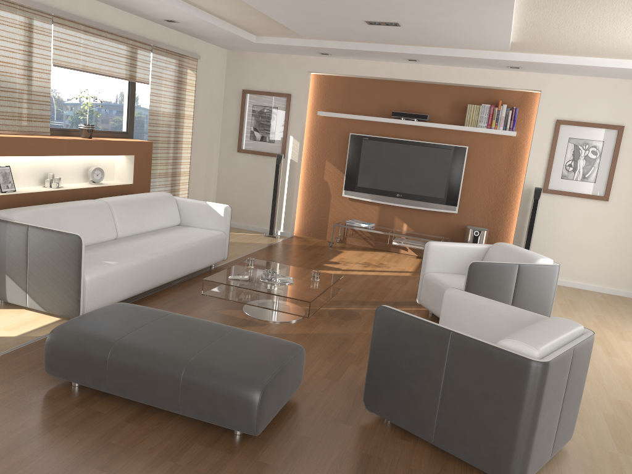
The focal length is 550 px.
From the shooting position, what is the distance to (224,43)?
7.13 meters

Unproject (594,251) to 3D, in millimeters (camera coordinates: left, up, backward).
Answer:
(-3384, -176, -6647)

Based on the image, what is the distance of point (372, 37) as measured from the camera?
5.49 meters

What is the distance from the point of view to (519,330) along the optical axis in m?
2.66

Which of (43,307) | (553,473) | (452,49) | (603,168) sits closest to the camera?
(553,473)

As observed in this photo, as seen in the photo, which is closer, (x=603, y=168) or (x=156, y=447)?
(x=156, y=447)

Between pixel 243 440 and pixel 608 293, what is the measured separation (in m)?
5.57

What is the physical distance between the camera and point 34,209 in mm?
4184

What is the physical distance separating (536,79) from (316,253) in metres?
3.40

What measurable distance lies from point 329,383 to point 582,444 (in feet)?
4.82

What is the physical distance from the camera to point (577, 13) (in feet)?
13.2

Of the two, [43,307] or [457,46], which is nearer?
[43,307]

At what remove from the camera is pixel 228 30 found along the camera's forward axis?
6.09 m

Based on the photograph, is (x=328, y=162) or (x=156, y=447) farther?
(x=328, y=162)

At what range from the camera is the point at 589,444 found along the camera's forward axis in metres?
3.04

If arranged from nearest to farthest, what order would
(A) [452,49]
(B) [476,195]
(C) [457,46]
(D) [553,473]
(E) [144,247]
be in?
(D) [553,473]
(E) [144,247]
(C) [457,46]
(A) [452,49]
(B) [476,195]

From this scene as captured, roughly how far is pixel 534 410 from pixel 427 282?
2554 millimetres

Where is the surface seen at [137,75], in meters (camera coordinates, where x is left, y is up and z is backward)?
(1.94, 1.76, -5.97)

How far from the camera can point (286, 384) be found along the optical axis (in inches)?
115

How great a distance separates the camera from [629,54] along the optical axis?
17.4 feet

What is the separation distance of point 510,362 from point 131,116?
5.28 metres

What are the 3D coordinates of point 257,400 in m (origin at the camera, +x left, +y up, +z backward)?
(0.28, -0.77, -2.59)

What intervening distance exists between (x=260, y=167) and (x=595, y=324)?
15.5ft
